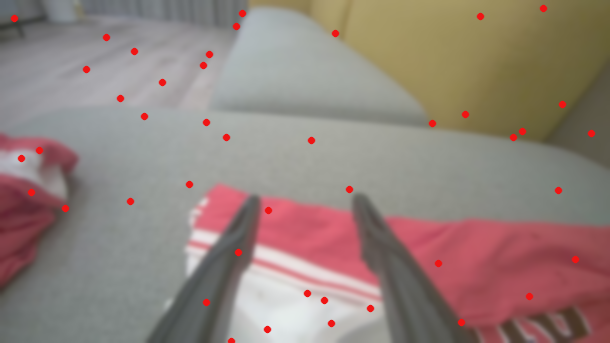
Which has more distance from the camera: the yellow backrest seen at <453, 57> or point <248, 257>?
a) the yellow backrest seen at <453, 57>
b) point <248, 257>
a
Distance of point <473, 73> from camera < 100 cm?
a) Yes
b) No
a
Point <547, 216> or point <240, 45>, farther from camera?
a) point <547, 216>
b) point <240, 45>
b
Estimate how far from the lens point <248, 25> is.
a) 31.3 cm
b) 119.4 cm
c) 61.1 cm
b
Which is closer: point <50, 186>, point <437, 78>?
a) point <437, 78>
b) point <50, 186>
b
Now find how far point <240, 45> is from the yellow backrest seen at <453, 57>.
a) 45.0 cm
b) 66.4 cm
b
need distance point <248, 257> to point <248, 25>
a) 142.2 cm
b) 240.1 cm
a
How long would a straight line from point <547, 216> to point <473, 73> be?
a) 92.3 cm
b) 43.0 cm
b
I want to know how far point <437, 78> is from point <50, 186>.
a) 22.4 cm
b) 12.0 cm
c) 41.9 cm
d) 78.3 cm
d
